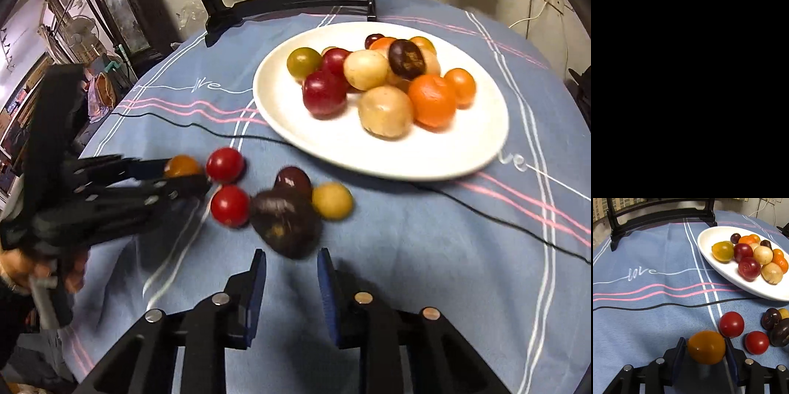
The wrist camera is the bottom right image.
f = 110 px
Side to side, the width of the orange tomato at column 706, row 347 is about 4 cm.
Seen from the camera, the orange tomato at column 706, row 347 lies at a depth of 10 cm.
